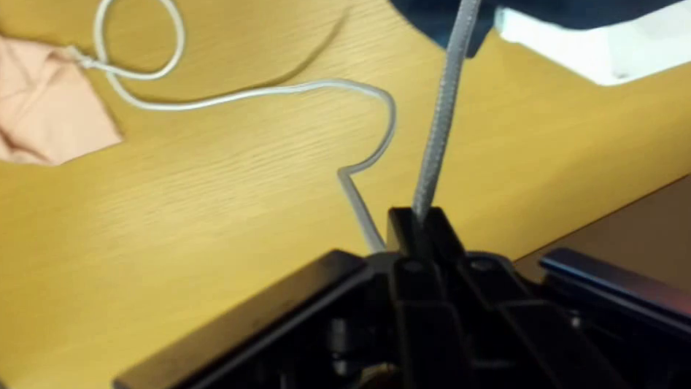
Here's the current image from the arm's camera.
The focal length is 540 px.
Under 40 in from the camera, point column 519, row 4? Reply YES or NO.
YES
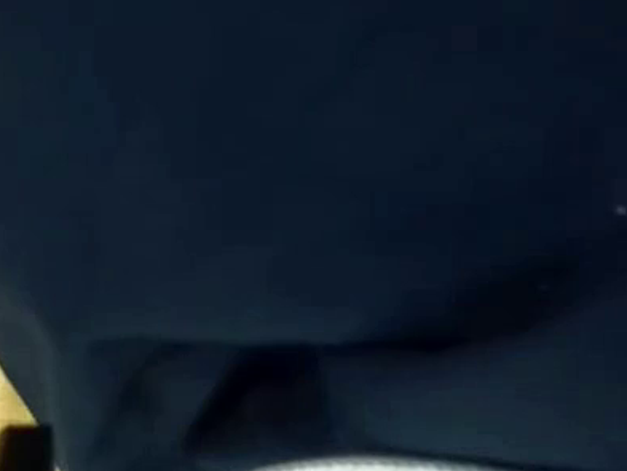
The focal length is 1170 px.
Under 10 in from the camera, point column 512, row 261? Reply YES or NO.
YES
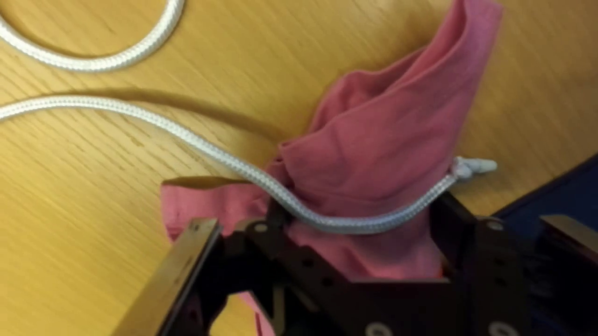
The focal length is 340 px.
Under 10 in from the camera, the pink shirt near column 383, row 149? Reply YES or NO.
YES
